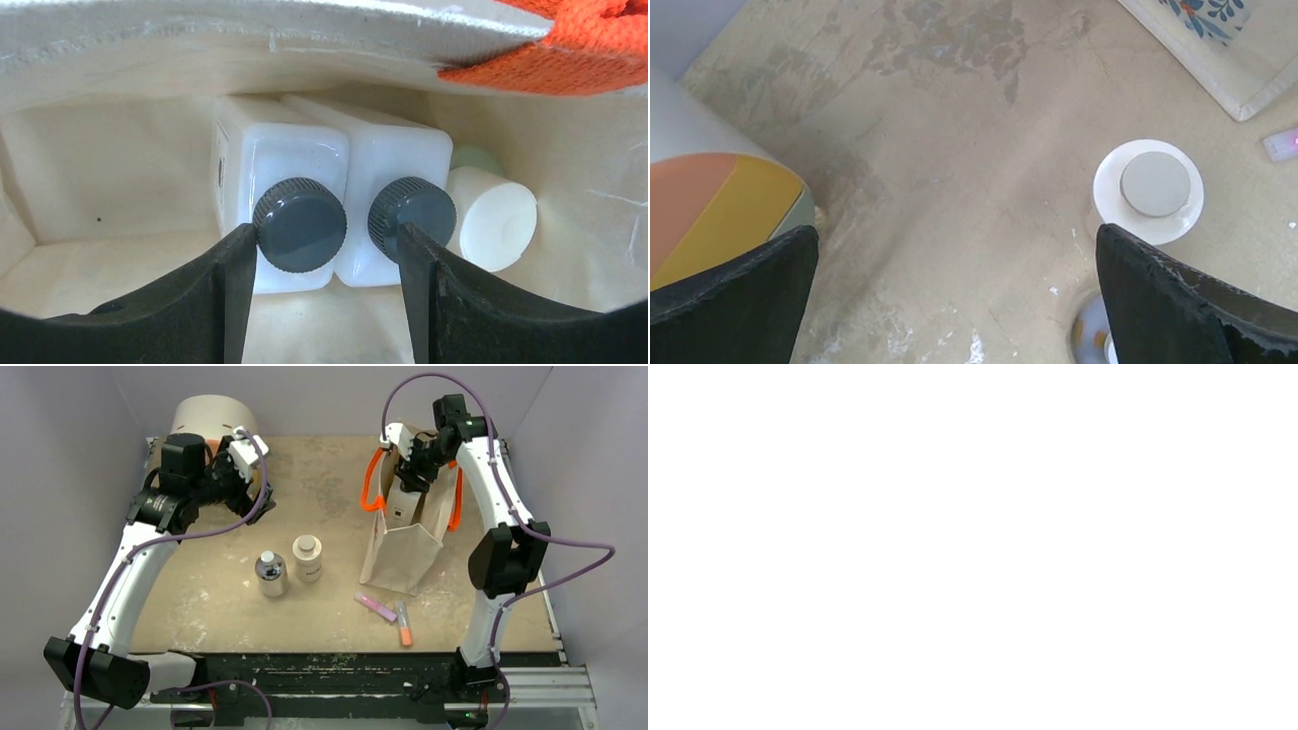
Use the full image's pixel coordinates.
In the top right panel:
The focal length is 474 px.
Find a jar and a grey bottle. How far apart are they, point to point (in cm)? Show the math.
Jar: at (1147, 189), depth ~ 27.9 cm
Grey bottle: at (1097, 342), depth ~ 28.1 cm
Gap in the image plane ~ 9.7 cm
Depth gap = 28.1 - 27.9 = 0.2 cm
Straight-line distance = sqrt(gap in the image plane**2 + depth gap**2) = sqrt(9.7**2 + 0.2**2) = 9.7 cm
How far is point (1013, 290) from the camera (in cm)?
42.5
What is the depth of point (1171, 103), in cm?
44.3
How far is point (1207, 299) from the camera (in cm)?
8.6
